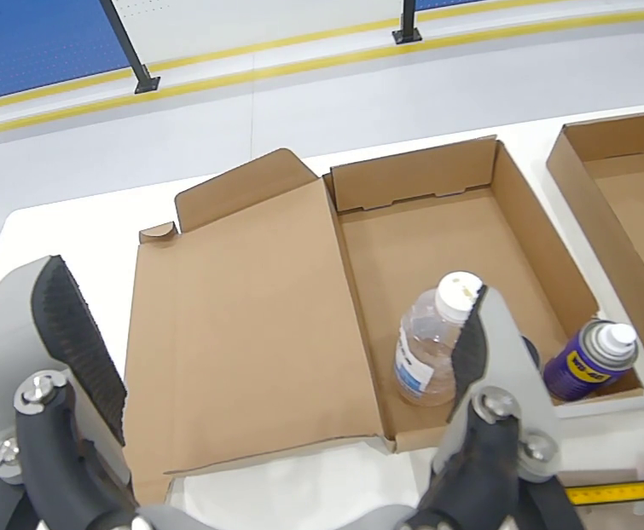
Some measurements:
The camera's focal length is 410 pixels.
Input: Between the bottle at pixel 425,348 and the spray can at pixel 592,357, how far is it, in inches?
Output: Best guess: 5.3in.
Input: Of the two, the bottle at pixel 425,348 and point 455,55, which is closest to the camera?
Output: the bottle at pixel 425,348
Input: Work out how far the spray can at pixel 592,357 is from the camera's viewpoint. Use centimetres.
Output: I'd say 32.8cm.
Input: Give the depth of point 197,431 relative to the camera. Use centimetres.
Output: Maybe 39.0cm.
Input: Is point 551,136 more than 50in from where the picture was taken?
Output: Nope.
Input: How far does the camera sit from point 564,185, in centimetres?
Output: 52.2cm or so.
